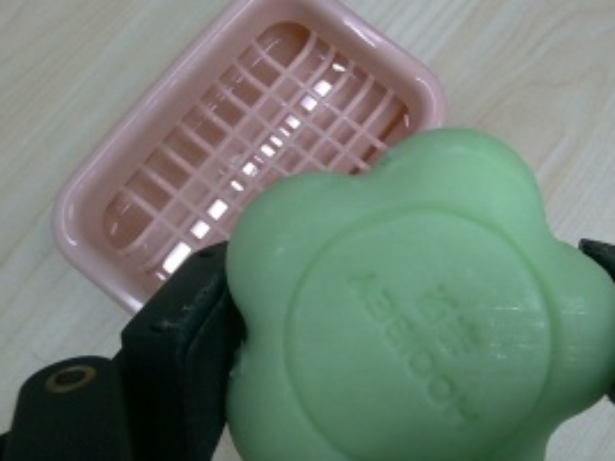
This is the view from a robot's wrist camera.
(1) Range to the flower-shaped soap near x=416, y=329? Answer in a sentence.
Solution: The flower-shaped soap near x=416, y=329 appears at a camera distance of 6.9 cm.
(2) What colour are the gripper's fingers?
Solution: Black
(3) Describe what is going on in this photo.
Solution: A black gripper is holding a green, flower-shaped bar that looks like soap. Below it, a pink plastic dish with a grid-like bottom sits on a pale wood-grain surface.
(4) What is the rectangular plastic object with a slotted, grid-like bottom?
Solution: It looks like a soap dish or small basket.
